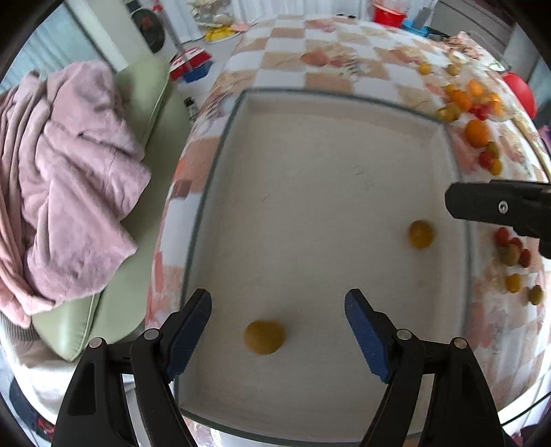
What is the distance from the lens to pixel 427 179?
0.16 meters

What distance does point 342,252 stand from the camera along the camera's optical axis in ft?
0.51

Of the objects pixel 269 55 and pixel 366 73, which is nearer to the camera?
pixel 366 73

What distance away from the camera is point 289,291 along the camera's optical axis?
0.15 metres

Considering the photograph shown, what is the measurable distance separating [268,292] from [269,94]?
0.18m

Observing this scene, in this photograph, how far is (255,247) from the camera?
0.16 metres

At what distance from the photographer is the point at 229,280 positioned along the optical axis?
16.0 cm

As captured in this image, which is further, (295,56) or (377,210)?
(295,56)

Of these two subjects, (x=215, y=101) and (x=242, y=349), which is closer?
(x=242, y=349)

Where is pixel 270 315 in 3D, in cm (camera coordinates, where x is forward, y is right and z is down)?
(15.0, -0.6, 6.0)

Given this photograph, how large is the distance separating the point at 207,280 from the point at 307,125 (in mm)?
170

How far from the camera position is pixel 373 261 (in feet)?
0.50

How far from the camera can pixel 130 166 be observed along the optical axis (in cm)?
33.6

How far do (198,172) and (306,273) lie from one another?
13.6 cm

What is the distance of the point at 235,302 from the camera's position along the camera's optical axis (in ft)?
0.51

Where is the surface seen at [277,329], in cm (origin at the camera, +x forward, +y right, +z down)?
(13.6, 0.0, 6.5)

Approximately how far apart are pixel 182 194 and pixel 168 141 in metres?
0.55

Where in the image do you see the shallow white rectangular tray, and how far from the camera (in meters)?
(338,100), 0.166 meters
